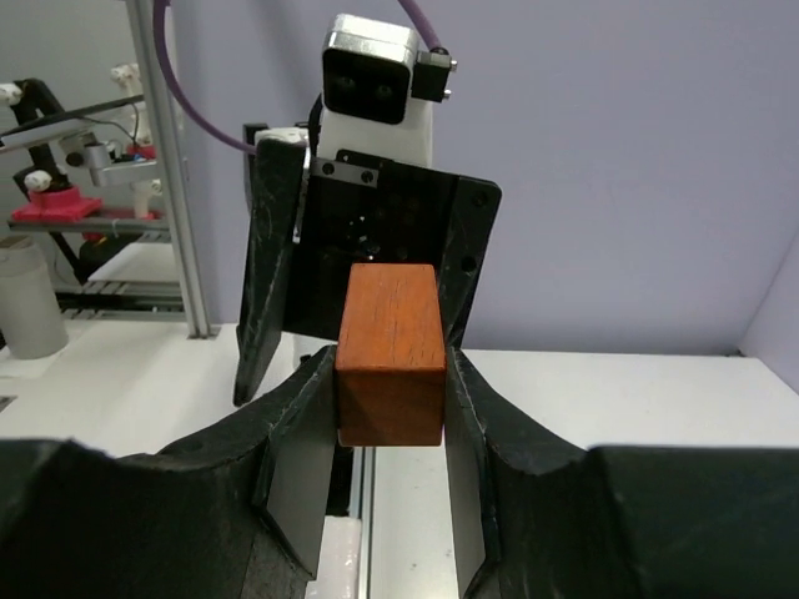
> Check whether the width of the block is under 70mm. True or false?
true
> Depth estimate for the block, please.
136mm, roughly.
